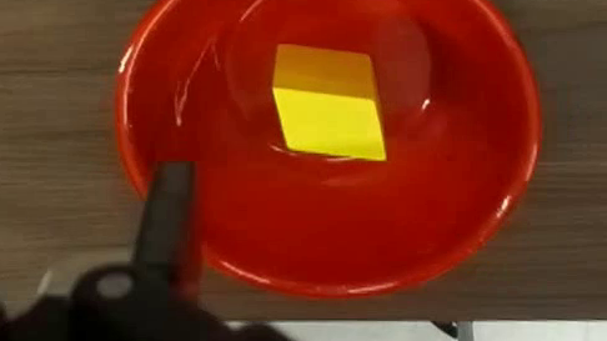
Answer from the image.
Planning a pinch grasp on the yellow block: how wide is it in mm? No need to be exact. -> 39
